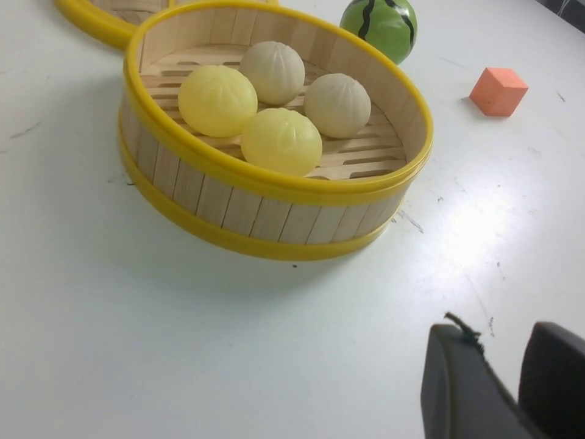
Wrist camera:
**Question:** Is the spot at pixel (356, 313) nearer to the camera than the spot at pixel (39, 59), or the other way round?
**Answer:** The spot at pixel (356, 313).

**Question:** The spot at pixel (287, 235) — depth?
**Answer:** Approximately 0.346 m.

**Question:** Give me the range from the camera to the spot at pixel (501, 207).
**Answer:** Approximately 0.492 m.

